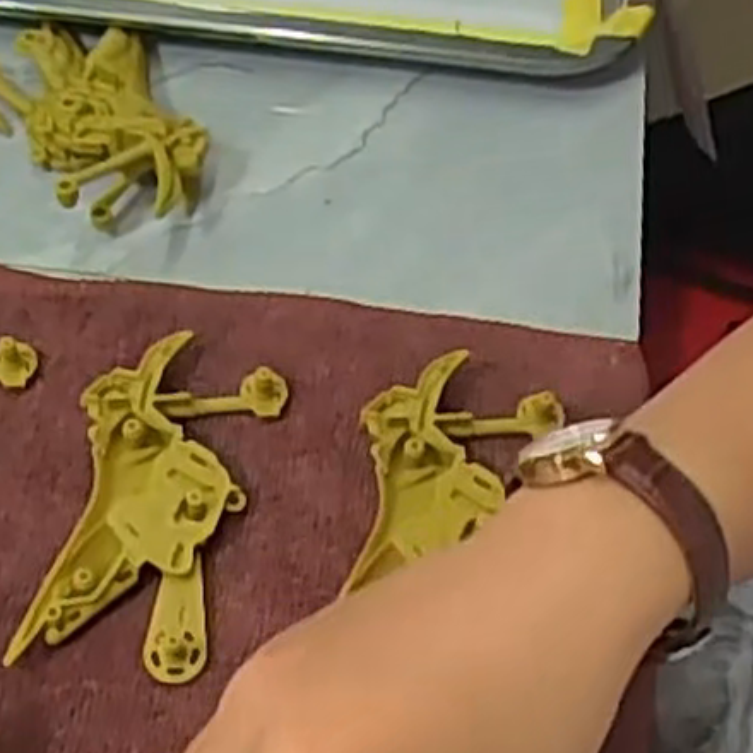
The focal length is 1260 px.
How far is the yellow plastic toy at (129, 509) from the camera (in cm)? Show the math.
Edges: (259, 367), (159, 684)
Physical span ≈ 9.3 cm
Span in pixels = √((259 - 159)² + (684 - 367)²) = 332 px
Distance from the camera = focal length × physical span / span in pixels = 1260 × 9.3 / 332 = 35.3 cm
